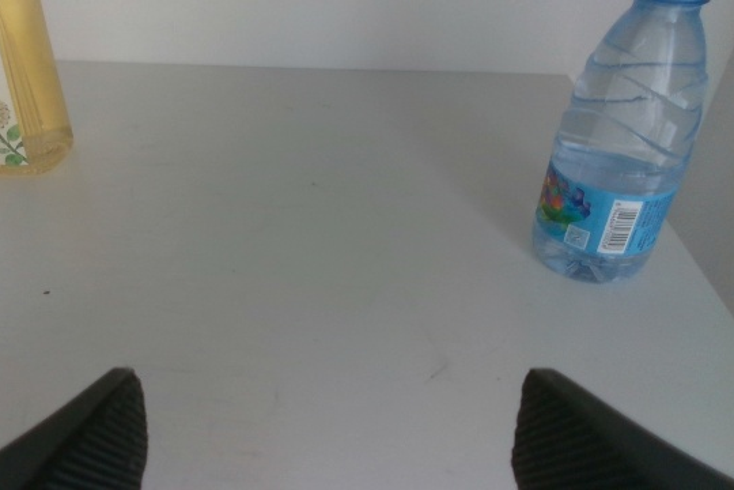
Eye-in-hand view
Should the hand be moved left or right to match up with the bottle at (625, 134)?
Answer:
right
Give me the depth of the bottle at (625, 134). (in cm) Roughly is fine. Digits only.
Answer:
30
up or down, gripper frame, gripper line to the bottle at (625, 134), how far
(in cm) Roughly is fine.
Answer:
2 up
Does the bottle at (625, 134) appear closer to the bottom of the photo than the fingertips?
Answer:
no
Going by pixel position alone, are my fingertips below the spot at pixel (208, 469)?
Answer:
no
